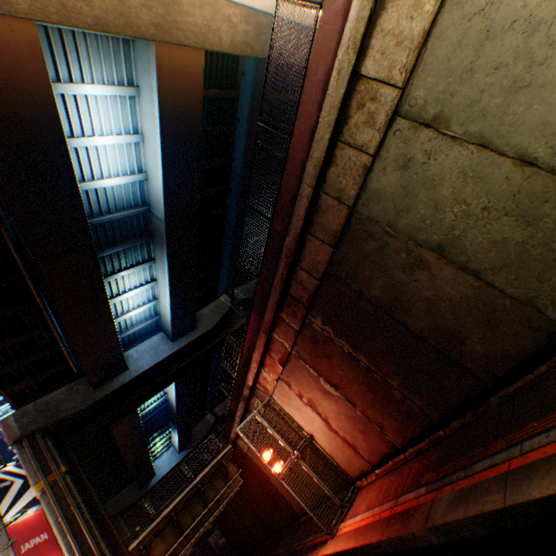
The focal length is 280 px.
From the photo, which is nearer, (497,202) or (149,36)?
(497,202)

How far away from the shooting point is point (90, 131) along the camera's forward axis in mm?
10930

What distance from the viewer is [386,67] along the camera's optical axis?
16.6ft

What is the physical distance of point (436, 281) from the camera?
6000mm

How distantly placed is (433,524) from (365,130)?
7679mm

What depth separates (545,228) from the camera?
4535 millimetres

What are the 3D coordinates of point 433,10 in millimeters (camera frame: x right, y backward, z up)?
(2434, -4363, 4193)

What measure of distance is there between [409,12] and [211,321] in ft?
70.4

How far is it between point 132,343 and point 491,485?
20755mm

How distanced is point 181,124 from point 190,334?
49.0 feet

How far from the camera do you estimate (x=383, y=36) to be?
4.90 m

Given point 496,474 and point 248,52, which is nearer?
point 496,474

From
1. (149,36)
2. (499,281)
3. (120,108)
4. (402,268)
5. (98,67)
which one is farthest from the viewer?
(120,108)

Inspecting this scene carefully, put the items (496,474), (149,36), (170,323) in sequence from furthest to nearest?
(170,323), (149,36), (496,474)

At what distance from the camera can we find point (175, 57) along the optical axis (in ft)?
33.5

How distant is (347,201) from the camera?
6574 millimetres

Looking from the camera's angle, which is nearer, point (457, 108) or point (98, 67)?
point (457, 108)

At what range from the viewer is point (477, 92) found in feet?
14.5

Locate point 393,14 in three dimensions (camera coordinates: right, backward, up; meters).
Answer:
(1.96, -4.69, 4.45)

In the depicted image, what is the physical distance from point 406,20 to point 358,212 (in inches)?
132

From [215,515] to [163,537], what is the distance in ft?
16.1

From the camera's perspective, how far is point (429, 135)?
507 centimetres

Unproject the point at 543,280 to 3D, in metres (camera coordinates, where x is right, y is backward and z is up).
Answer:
(4.59, -4.81, -0.04)
